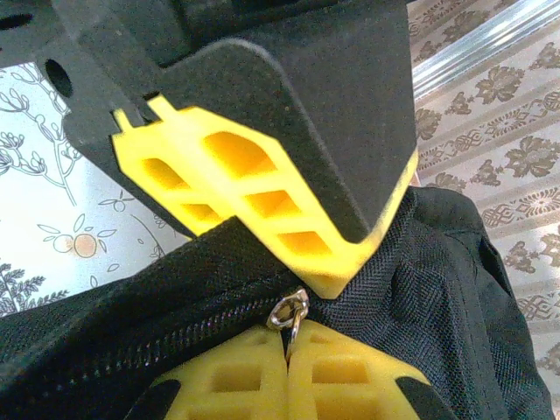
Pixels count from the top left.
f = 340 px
Find which of the surface at 80,237 and the surface at 430,62 lies farther from the camera. Return JSON.
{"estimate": "surface at 430,62"}
How much farther than the surface at 276,66 is the surface at 370,337 from the camera in m? Return JSON.
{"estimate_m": 0.074}
Estimate the real-world distance between the surface at 59,266 and the surface at 80,237. Measure in m. Return JSON.
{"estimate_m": 0.018}
Tell me how far into the scene the surface at 518,73 sits, measured from the camera. Measure in m. Return JSON.
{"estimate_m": 0.550}
Is it more than 1 metre from the camera to the surface at 507,73? Return JSON.
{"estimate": false}
Estimate how far from the lens the surface at 59,266 is. Measure in m. Return JSON.
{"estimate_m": 0.165}
